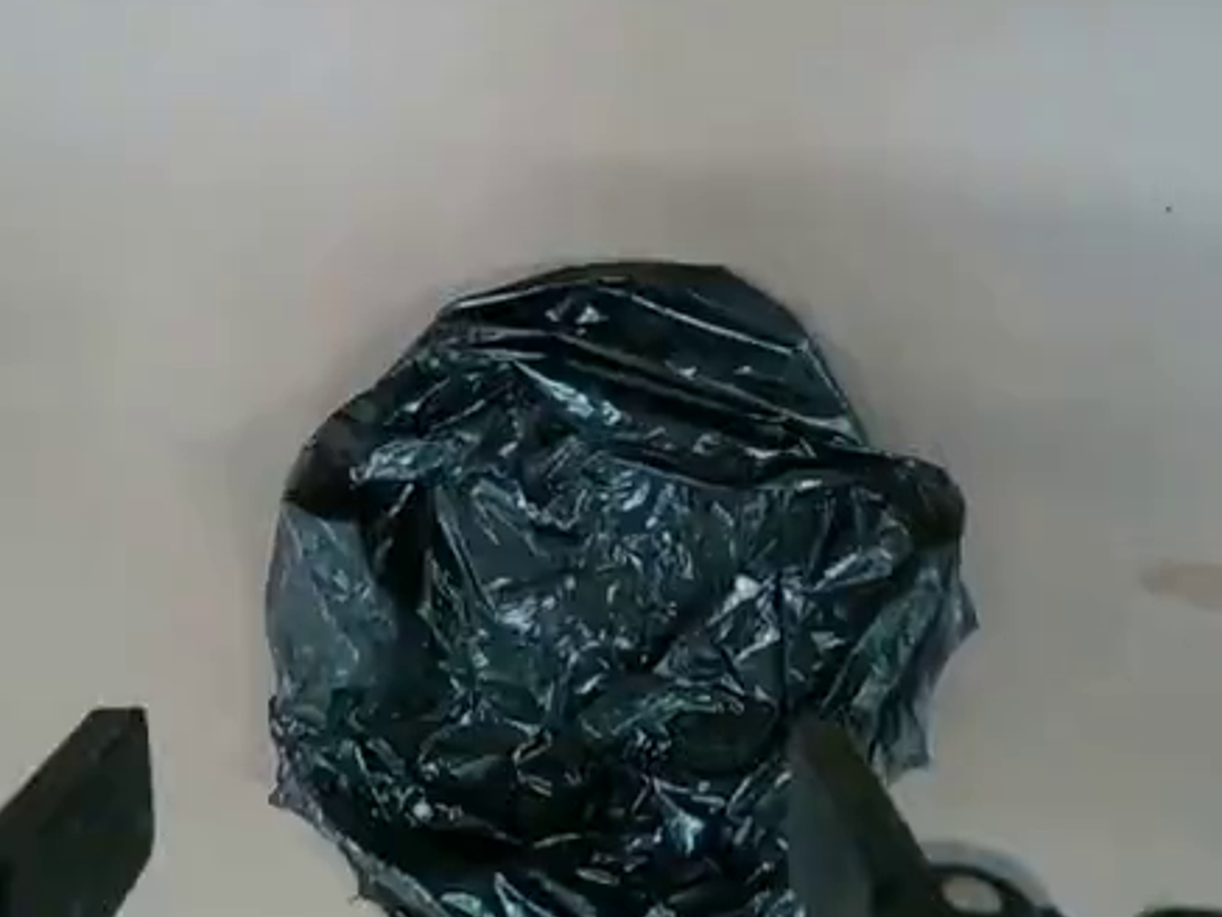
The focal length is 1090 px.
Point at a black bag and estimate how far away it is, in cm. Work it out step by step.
Pixel: (605, 538)
Edges: (358, 881), (849, 407)
Apparent size = sqrt((849 - 358)**2 + (881 - 407)**2) = 682 px
Real size ~ 33.3 cm
Distance = focal length * real size / apparent size = 1090 * 33.3 / 682 = 53.2 cm
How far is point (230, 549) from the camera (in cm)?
54.9
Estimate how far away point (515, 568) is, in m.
0.539
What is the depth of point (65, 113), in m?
0.498
